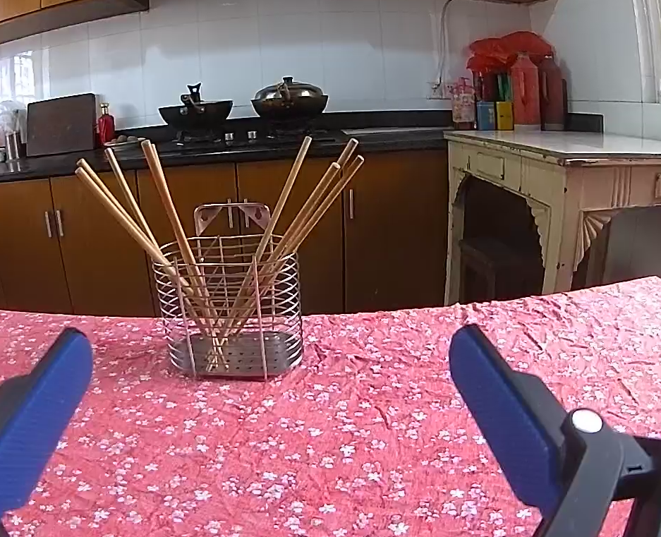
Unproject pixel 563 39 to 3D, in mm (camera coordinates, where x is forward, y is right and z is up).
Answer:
(1634, 1150, 1017)

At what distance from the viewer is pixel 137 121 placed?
1842 millimetres

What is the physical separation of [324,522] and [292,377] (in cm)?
18.8

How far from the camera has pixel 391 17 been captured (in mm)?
1806

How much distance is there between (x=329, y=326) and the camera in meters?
0.535

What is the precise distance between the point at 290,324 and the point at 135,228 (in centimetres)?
18.0

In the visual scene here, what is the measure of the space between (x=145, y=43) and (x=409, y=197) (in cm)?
141.9

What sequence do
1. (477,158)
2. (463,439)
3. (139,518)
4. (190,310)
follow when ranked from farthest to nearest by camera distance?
1. (477,158)
2. (190,310)
3. (463,439)
4. (139,518)

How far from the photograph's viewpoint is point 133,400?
379mm

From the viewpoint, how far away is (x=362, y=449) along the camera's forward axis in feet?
1.091

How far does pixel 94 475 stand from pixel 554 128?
202.1cm

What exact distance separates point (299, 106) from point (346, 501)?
152.0 cm

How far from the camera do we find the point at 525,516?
9.79 inches

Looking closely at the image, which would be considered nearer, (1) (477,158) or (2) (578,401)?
(2) (578,401)

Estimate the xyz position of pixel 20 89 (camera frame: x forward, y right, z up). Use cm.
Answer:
(170.4, -161.8, 90.8)

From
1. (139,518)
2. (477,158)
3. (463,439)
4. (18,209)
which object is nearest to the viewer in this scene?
(139,518)

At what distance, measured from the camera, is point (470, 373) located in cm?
10.6

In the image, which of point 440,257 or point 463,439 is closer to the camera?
point 463,439

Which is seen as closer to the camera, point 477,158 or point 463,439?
point 463,439

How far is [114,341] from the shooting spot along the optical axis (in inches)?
18.97

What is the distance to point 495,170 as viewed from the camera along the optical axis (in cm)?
107.8

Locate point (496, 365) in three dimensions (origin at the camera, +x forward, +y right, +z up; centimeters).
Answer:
(9.6, 3.9, -2.4)

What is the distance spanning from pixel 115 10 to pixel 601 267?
249.6 centimetres
